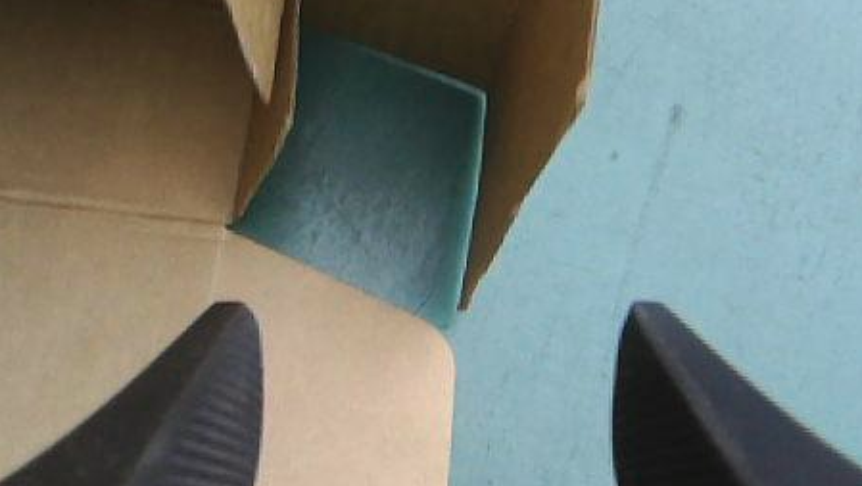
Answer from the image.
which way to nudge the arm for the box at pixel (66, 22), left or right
left
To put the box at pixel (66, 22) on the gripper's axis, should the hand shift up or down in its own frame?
down
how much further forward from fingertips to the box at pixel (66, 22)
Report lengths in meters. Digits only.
0.291
